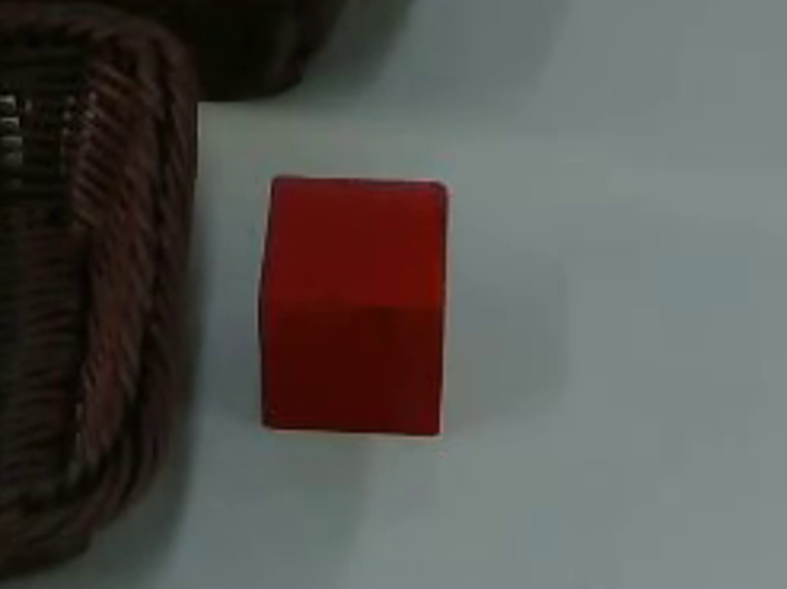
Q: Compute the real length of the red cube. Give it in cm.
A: It's 6.5 centimeters long.
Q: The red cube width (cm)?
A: Best guess: 4.6 centimeters.
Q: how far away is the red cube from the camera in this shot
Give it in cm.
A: Close to 49.8 centimeters.
